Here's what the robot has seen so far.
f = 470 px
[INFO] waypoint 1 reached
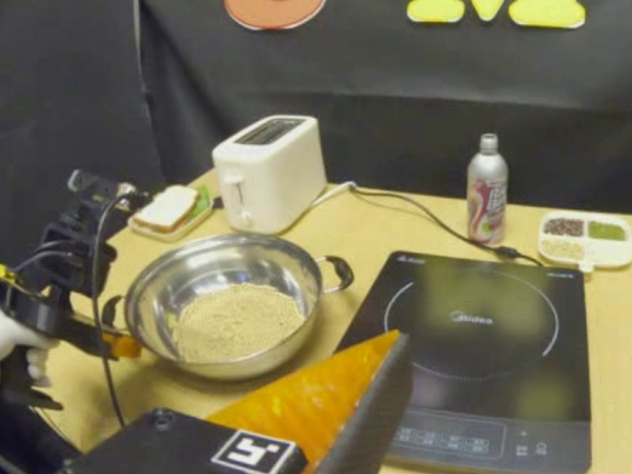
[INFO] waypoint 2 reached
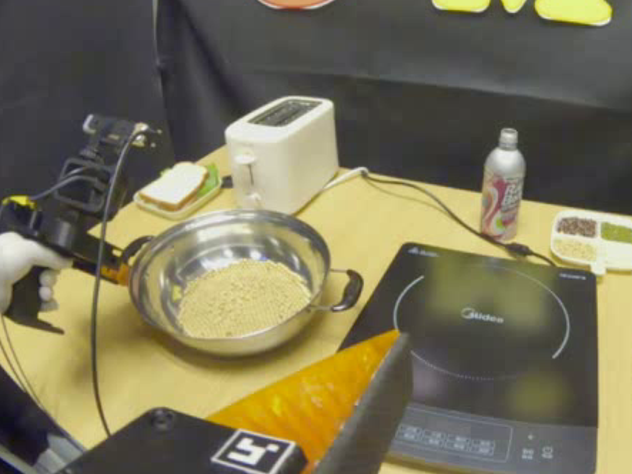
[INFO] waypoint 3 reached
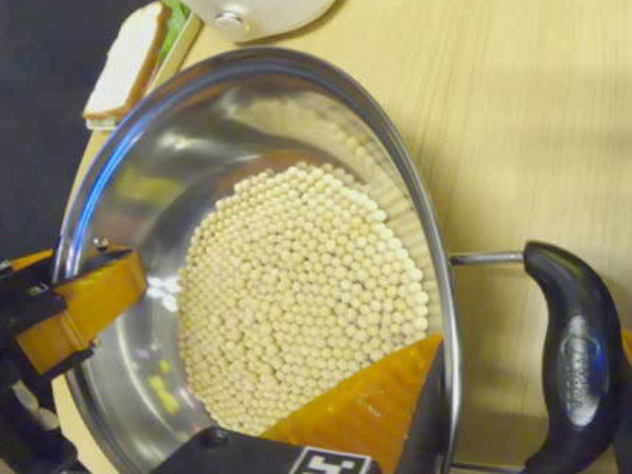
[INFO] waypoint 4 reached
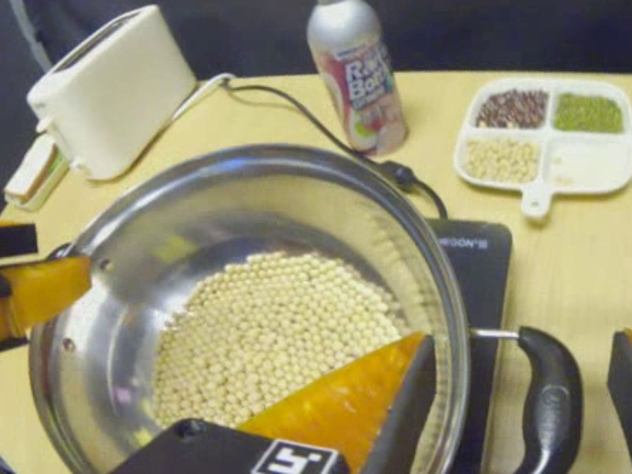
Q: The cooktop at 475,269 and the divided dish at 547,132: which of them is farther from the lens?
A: The divided dish is further away.
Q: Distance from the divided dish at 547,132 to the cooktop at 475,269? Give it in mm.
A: Around 179 mm, point to point.
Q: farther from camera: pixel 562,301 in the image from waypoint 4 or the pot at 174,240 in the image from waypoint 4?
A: Probably the pot at 174,240 in the image from waypoint 4.
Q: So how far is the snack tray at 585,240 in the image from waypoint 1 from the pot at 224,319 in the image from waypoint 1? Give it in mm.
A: 557 mm or so.
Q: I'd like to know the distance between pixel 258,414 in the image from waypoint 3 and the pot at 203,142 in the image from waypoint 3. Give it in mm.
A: They're about 167 mm apart.
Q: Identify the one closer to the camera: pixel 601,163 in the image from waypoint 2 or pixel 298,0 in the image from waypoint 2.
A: Pixel 601,163 in the image from waypoint 2 is closer.
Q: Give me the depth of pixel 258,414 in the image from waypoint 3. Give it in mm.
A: Roughly 227 mm.
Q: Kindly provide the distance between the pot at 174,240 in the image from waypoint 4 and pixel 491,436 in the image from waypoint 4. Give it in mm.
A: 238 mm
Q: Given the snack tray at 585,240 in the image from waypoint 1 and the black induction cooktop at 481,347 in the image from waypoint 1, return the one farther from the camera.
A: The snack tray is farther.
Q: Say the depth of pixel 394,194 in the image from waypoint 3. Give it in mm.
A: 203 mm from the camera.
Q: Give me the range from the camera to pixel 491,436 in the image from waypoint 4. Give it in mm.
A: Somewhere near 210 mm.
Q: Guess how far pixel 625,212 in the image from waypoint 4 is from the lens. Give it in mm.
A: 273 mm from the camera.
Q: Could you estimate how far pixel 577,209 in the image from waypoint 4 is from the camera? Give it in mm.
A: It's about 292 mm away.
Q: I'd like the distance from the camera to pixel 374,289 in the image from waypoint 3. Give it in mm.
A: Roughly 213 mm from the viewpoint.
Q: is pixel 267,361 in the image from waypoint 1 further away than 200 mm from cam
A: Yes
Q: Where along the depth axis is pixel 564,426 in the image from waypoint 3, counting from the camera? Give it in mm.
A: The camera is 102 mm from pixel 564,426 in the image from waypoint 3.
